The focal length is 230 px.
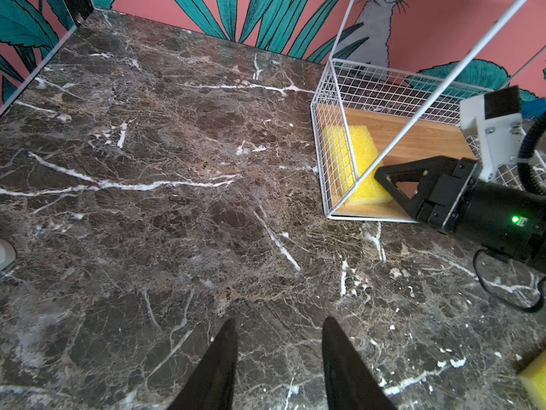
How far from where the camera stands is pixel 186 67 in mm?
374

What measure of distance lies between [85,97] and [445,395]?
0.540 m

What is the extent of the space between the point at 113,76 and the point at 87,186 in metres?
0.175

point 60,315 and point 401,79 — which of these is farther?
point 401,79

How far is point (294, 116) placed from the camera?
373mm

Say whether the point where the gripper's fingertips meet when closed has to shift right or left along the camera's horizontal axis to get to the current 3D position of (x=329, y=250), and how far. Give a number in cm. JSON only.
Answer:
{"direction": "right", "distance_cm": 6.8}

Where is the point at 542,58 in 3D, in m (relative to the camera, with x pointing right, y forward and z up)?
(0.557, 0.453, 0.282)

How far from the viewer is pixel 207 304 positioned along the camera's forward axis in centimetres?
23.3

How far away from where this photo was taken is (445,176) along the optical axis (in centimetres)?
21.9

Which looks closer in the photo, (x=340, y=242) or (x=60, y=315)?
(x=60, y=315)

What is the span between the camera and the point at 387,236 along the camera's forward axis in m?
0.307

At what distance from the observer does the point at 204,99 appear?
35.2 centimetres

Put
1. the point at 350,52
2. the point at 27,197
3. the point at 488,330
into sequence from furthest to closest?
the point at 350,52 > the point at 488,330 > the point at 27,197

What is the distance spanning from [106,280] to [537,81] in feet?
2.813

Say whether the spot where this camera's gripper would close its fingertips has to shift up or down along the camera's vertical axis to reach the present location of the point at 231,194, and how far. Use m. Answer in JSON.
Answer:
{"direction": "up", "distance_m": 0.061}

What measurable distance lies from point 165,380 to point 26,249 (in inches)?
6.92

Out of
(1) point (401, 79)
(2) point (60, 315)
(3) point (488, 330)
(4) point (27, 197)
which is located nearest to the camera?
(2) point (60, 315)

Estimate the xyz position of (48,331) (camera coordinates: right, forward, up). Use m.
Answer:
(-0.190, 0.203, -0.101)

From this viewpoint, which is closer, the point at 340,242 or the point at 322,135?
the point at 340,242

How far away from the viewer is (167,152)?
0.983ft

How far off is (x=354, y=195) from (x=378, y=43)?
1.166ft

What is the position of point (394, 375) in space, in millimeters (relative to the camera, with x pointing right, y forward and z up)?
(124, 236, -161)

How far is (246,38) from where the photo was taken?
1.504 ft

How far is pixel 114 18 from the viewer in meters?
0.394

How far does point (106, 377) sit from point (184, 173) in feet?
0.644

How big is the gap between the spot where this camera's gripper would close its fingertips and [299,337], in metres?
0.158

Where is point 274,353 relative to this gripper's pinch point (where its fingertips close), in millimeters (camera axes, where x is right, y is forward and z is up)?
(0, 126, -82)
